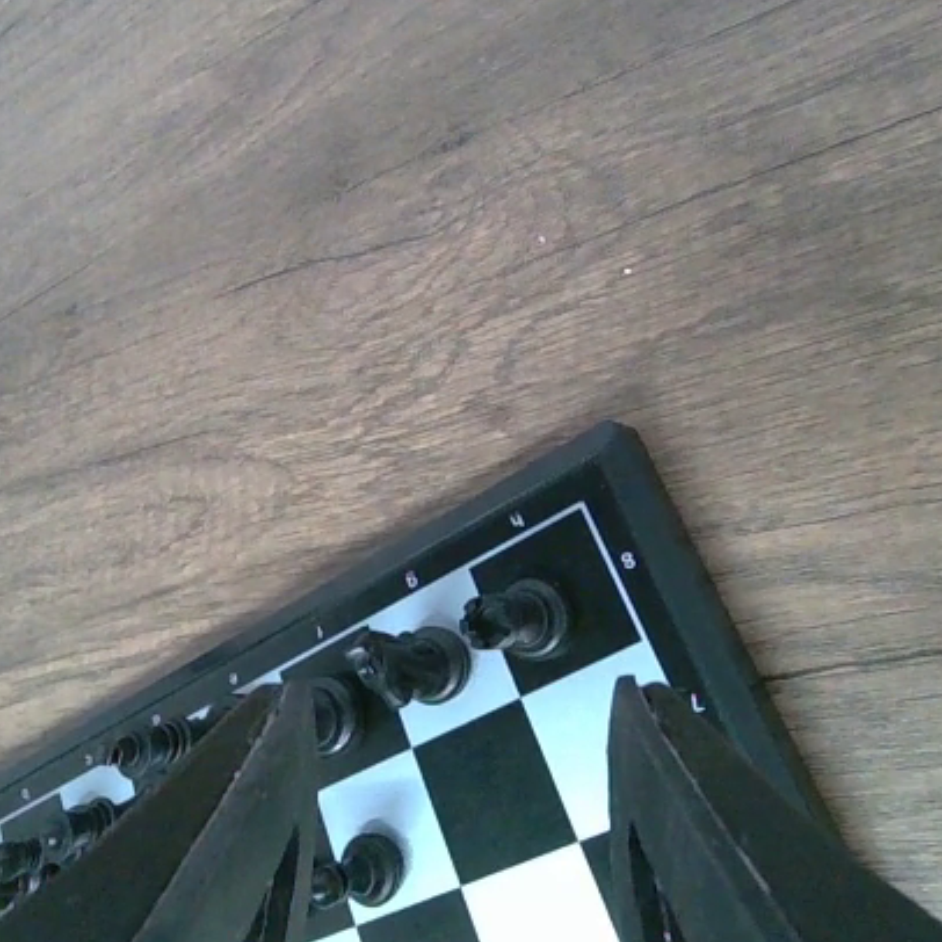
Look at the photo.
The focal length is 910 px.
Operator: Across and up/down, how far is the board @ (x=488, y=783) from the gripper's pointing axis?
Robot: Right 7 mm, down 90 mm.
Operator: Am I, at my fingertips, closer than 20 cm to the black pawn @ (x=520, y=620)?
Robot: yep
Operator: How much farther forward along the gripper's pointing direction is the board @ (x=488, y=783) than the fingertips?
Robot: Approximately 77 mm.
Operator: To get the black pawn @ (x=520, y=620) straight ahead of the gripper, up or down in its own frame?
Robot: Down.
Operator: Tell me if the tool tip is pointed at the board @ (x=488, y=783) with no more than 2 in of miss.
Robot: nope
